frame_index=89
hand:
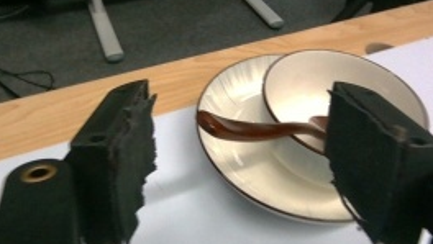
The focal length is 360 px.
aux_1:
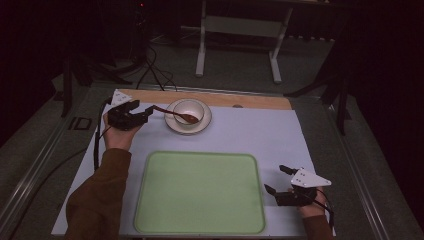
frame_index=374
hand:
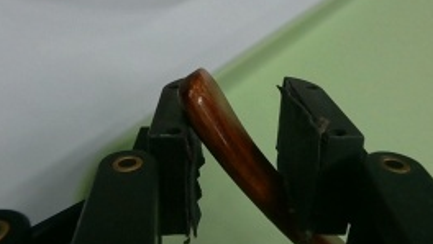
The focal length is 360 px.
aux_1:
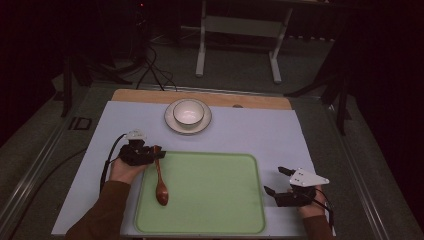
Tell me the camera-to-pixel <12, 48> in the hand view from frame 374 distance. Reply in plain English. Estimated at 15.8 cm.
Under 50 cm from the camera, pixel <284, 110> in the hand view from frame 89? yes
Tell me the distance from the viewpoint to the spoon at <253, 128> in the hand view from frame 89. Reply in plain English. It's 18.8 cm away.
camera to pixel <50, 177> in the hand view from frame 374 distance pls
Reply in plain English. Pixel <50, 177> in the hand view from frame 374 sits about 13.6 cm away.
